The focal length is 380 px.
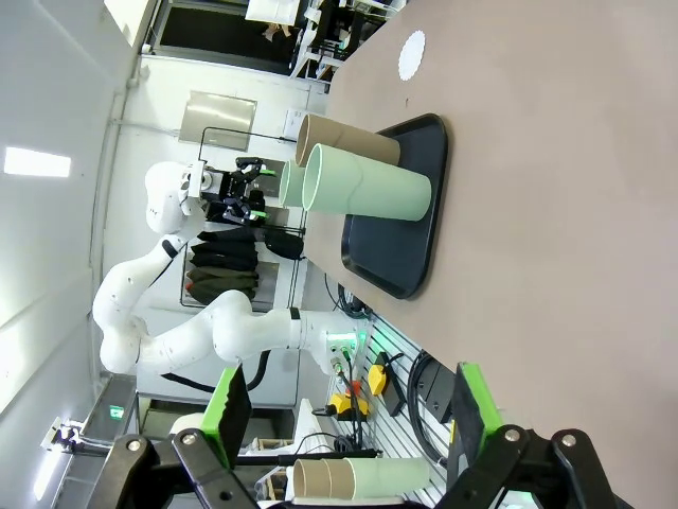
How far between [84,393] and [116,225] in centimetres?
197.6

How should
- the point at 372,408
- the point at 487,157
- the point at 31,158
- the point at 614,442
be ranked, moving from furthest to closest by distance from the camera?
the point at 31,158 → the point at 372,408 → the point at 487,157 → the point at 614,442

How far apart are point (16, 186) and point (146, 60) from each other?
271.5 centimetres

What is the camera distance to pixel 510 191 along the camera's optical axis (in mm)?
359

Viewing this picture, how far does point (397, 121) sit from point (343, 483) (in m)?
0.63

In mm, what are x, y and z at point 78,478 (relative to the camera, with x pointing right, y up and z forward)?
(-2272, -1837, 2426)

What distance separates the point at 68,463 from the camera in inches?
97.15

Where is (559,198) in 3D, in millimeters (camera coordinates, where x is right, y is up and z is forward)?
(192, 60, 294)

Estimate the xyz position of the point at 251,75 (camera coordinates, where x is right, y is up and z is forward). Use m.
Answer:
(-1.067, 2.319, 4.182)

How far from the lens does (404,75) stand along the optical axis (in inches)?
24.26

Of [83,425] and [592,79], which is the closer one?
[592,79]

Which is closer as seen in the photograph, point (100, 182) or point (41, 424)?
point (41, 424)

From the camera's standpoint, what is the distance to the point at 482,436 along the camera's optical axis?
10.0 centimetres

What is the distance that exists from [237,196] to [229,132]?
3.82 meters

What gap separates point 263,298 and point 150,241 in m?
1.52

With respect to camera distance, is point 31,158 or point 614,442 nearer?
point 614,442

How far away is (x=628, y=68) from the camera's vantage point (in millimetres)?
214

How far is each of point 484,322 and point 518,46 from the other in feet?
1.00

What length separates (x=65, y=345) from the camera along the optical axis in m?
3.02

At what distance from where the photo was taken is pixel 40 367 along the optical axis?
2439 mm

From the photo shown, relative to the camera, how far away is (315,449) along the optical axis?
42.20 inches

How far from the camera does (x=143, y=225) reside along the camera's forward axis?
13.223ft

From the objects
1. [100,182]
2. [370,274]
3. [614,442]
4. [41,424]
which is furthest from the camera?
[100,182]
